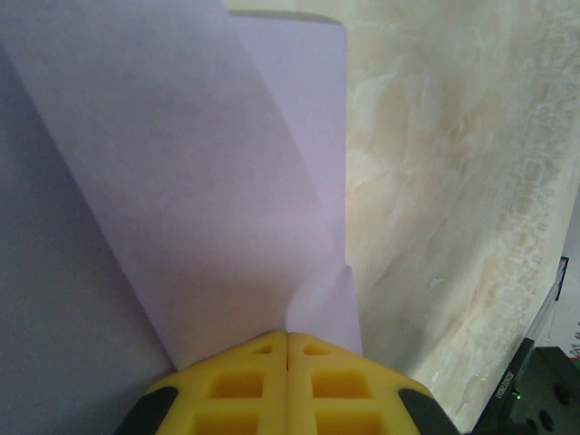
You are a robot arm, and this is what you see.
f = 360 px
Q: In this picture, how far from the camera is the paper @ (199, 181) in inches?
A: In camera coordinates, the paper @ (199, 181) has a depth of 2.6in.
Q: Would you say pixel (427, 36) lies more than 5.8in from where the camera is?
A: No.
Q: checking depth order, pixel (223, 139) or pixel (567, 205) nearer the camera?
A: For pixel (223, 139) versus pixel (567, 205), closer to the camera is pixel (223, 139).
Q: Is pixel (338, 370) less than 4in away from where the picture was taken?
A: Yes.
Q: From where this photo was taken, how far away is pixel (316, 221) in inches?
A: In camera coordinates, pixel (316, 221) has a depth of 3.6in.
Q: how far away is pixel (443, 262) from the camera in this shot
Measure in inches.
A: The photo places pixel (443, 262) at a depth of 6.6in.
